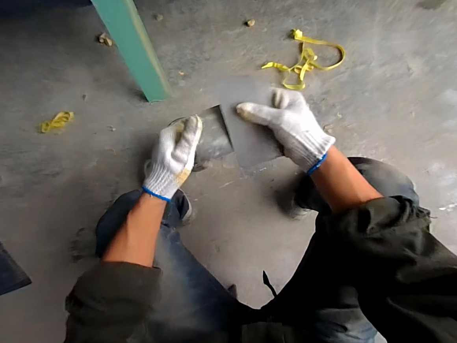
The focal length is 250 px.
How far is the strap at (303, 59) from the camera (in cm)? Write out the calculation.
Endpoints: (324, 40), (285, 88)
Real size ≈ 23.6 cm
Apparent size = √((324 − 285)² + (88 − 40)²) = 62 px
Distance = focal length × real size / apparent size = 250 × 23.6 / 62 = 95.2 cm
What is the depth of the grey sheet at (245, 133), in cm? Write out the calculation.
Endpoints: (236, 75), (259, 166)
Real size ≈ 13.7 cm
Apparent size = √((259 − 236)² + (166 − 75)²) = 94 px
Distance = focal length × real size / apparent size = 250 × 13.7 / 94 = 36.4 cm
